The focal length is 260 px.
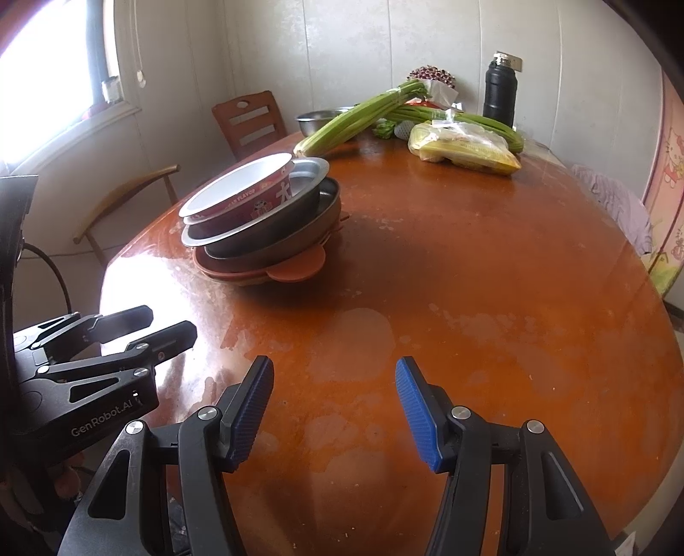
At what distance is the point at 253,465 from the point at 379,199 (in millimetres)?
309

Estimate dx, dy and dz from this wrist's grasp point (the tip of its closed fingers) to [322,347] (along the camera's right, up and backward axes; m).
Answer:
(-0.011, -0.001, -0.048)

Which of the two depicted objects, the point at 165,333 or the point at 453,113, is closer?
the point at 165,333

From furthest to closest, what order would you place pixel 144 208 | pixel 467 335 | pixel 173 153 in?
pixel 173 153 > pixel 144 208 > pixel 467 335

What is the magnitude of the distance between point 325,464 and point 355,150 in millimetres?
524

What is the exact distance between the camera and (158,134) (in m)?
0.780

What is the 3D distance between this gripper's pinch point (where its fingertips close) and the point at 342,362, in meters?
0.040

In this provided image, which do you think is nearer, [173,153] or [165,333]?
[165,333]

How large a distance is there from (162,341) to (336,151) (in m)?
0.486

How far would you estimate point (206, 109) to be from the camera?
38.18 inches

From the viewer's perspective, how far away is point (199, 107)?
0.922 m

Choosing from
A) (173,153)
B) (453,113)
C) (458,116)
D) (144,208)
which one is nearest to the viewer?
(453,113)

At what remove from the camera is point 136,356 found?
3.93 inches

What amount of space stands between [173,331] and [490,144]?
0.539 meters

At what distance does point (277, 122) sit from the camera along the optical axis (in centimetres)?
114.1

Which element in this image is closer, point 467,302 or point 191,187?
point 467,302

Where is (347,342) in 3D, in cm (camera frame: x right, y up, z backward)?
(0.7, -3.4, -17.8)

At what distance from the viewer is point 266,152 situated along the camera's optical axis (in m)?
0.537

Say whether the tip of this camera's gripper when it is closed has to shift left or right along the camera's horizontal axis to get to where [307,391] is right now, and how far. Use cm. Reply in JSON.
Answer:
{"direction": "left", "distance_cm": 2.0}

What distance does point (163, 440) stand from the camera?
62 mm

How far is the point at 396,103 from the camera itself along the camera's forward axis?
0.472 meters

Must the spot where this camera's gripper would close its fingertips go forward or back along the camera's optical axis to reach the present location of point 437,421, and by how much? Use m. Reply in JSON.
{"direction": "back", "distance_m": 0.057}

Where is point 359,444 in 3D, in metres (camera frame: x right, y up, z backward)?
(0.012, -0.085, -0.130)

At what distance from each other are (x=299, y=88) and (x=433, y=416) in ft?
4.667

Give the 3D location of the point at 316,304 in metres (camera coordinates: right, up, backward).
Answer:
(-0.016, -0.009, -0.205)

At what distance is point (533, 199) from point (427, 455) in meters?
0.445

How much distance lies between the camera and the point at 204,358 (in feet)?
0.572
